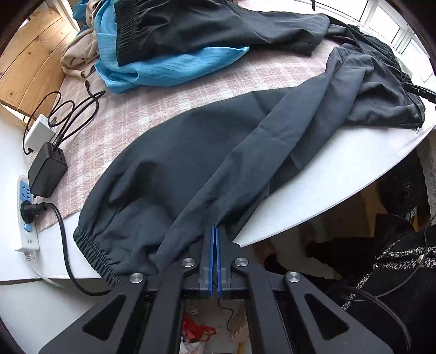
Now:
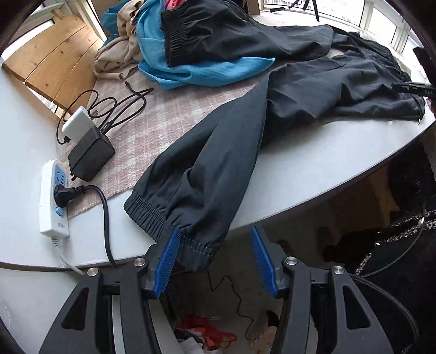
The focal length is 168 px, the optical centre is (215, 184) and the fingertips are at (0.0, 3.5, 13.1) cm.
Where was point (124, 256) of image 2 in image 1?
[82, 276]
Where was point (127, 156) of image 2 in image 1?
[77, 173]
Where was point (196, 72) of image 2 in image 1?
[144, 71]
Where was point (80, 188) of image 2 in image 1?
[41, 205]
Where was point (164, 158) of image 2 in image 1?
[102, 183]
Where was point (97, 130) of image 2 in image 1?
[49, 147]
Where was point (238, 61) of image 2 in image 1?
[199, 52]
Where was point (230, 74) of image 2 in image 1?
[187, 70]
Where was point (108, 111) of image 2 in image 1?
[65, 117]
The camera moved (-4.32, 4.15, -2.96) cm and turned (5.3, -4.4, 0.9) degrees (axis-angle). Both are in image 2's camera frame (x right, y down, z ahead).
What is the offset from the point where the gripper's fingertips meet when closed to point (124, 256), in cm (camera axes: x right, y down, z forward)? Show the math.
Same point in image 1: (82, 276)
Lens distortion: too large to triangulate
Depth by eye ~ 16.0 cm
Right of the camera ~ -10.5 cm
Down from the camera ~ 8.3 cm
Offset = (right, down, depth) - fingertips = (-10.5, 8.3, 16.0) - (0.0, 3.5, 13.1) = (-10.5, 4.8, 2.9) cm
Would the fingertips close on that exact spot? no
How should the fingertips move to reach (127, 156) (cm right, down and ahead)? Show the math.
Same point in image 1: (77, 173)
Lens distortion: large, but it mostly cancels out here
Without the rotation = (77, 173) rotated by (-5.3, 4.4, -0.9) degrees = (97, 191)
Disparity in y = 191 - 156 = 35 px
Pixels from centre = 191 - 184 = 7 px
Depth = (focal length * move down - pixels from centre * move ahead) / disparity = (168 * 4.15 - 7 * (-2.96)) / 35 = (697.2 - (-20.72)) / 35 = 717.92 / 35 = 20.5 cm
Right of the camera ~ -12.1 cm
Down from the camera ~ -3.9 cm
Offset = (right, down, depth) - fingertips = (-12.1, -3.9, 20.5) - (0.0, 3.5, 13.1) = (-12.1, -7.4, 7.4) cm
Would the fingertips close on that exact spot? no
